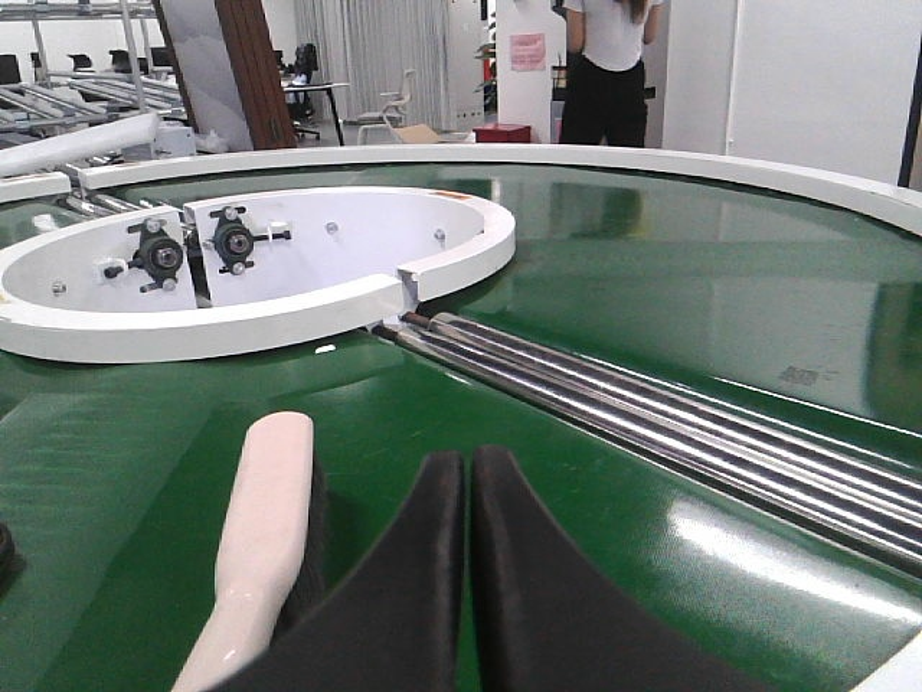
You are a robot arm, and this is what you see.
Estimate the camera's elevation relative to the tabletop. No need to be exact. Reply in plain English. The camera is at 25 cm.
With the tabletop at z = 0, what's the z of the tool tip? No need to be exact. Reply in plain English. I'd estimate 18 cm.
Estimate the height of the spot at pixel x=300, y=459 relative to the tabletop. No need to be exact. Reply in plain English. Its height is 6 cm.
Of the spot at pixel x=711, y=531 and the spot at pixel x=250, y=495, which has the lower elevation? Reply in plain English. The spot at pixel x=711, y=531 is lower.
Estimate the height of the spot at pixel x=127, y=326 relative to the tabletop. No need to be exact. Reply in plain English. It's 4 cm up.
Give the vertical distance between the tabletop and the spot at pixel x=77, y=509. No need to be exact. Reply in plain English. It's 0 cm up.
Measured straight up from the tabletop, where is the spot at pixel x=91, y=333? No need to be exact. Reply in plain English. It's 3 cm up.
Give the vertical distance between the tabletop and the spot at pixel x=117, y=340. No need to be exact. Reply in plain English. It's 3 cm up.
